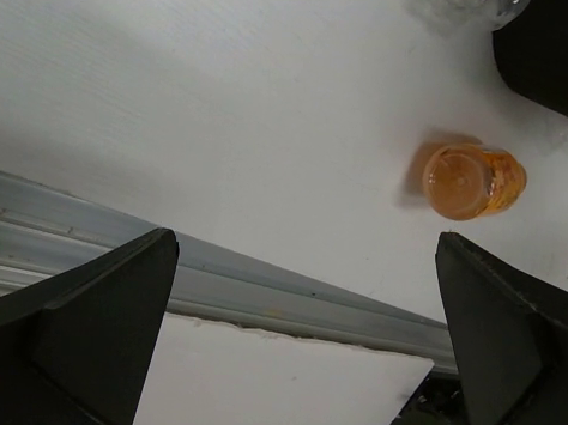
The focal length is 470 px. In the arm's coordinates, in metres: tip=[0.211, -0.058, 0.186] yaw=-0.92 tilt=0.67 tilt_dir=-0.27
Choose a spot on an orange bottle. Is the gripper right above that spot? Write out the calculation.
Orange bottle: pixel (471, 180)
Where the gripper would land: (158, 99)
Offset right in the image ≈ 0.216 m
Offset up in the image ≈ -0.088 m
Image right, in the arm's axes = (cos(yaw), sin(yaw)) = (cos(-0.92), sin(-0.92)) = (0.606, -0.796)
Image up, in the arm's axes = (-sin(yaw), cos(yaw)) = (0.796, 0.606)
Move = offset right * image right + offset up * image up = 0.216 * (0.606, -0.796) + (-0.088) * (0.796, 0.606) = (0.061, -0.225) m
New position = tip + move = (0.211, -0.058) + (0.061, -0.225) = (0.272, -0.283) m
Distance to move = sqrt(0.061^2 + (-0.225)^2) = 0.233 m
Lined up (within 0.02 m)? 0.233 >= 0.02, so no
